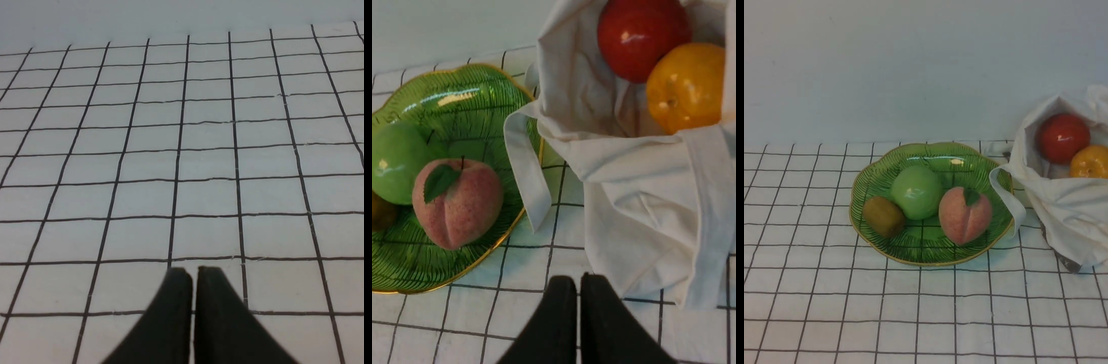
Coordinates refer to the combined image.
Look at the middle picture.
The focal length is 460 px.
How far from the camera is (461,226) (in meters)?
0.385

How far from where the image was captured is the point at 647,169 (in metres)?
0.337

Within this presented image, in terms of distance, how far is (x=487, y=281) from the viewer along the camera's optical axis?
0.425 metres

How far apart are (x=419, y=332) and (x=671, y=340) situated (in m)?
0.226

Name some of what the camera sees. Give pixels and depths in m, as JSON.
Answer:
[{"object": "bag", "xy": [658, 201], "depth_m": 0.380}]

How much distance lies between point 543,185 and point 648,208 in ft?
0.301

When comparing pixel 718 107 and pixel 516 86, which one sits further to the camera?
pixel 516 86

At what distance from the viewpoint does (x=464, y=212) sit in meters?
0.383

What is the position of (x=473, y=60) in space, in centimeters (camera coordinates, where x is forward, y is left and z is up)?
(55.2, 9.7, 14.5)

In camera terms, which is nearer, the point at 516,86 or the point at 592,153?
the point at 592,153

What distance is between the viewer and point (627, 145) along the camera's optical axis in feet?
1.108

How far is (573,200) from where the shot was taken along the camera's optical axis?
43.7 cm

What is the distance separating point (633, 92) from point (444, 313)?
0.901 ft

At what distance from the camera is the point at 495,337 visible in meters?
0.401

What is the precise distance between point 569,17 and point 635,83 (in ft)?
0.281

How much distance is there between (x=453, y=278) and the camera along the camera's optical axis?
390 millimetres

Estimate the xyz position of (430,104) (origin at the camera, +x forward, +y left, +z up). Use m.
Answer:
(0.515, 0.139, 0.087)
